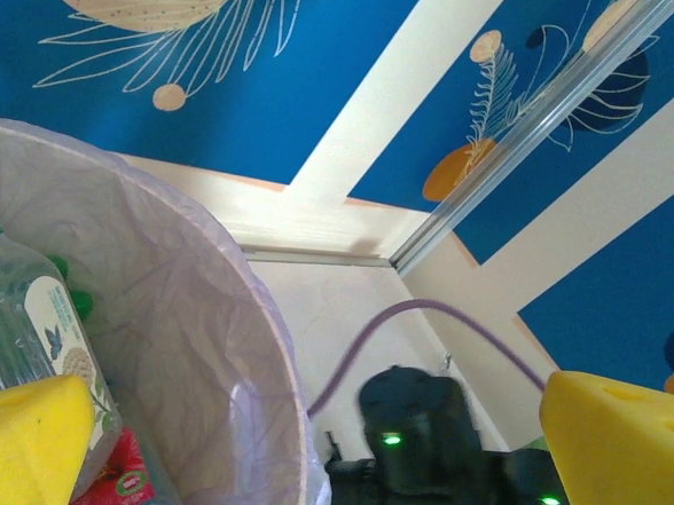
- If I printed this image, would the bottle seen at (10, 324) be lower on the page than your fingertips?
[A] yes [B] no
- B
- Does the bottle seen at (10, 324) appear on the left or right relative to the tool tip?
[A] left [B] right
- A
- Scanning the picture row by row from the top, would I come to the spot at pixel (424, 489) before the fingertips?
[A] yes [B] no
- B
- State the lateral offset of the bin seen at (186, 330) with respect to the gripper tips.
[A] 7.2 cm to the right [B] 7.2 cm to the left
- B
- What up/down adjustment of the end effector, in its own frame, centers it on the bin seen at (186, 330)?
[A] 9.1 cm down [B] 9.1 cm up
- A
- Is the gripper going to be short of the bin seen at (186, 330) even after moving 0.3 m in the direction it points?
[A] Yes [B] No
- B
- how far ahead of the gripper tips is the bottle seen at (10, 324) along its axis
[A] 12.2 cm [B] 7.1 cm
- B
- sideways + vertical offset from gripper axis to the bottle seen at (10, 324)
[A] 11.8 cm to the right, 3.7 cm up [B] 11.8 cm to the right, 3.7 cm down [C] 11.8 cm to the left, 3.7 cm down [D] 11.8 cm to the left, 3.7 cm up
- C
